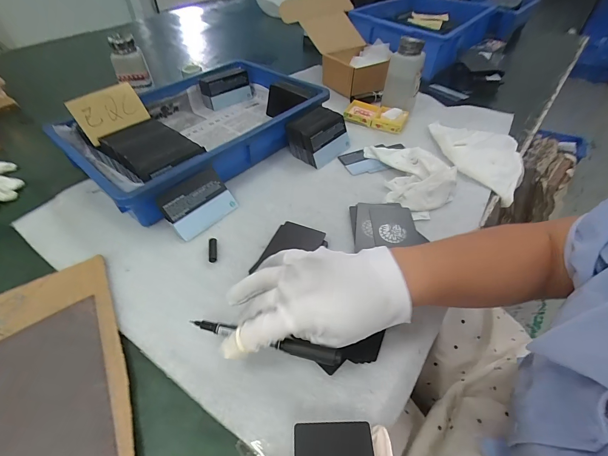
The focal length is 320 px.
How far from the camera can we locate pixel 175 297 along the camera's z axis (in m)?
0.33

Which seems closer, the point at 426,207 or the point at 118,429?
the point at 118,429

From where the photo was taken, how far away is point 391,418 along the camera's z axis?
0.26m

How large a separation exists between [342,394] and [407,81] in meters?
0.52

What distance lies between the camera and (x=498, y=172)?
48.3 centimetres

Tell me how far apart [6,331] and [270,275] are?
0.27 meters

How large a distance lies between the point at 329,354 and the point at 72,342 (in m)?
0.24

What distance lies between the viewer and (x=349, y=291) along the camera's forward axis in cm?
23.7

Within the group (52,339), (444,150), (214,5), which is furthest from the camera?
(214,5)

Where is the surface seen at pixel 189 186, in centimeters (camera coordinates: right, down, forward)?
(-14.2, -5.1, 39.1)

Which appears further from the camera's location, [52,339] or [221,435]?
[52,339]

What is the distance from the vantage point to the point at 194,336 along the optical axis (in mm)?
302

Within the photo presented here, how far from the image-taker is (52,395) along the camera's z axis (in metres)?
0.26

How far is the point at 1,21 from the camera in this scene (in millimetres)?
1190

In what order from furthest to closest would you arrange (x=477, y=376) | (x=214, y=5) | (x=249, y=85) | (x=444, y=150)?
(x=214, y=5) > (x=249, y=85) > (x=444, y=150) > (x=477, y=376)

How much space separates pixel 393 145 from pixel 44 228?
51.2cm

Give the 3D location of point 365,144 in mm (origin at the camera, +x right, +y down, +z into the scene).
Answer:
(102, -140, 529)

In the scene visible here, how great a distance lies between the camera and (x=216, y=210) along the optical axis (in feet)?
1.34

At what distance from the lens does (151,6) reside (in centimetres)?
145.7

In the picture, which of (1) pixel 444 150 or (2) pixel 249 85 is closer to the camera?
(1) pixel 444 150

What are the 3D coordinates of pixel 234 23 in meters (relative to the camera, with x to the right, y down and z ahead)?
(-0.222, -0.650, 1.002)

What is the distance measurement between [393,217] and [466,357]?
0.20 metres

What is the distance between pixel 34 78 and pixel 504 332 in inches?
39.52
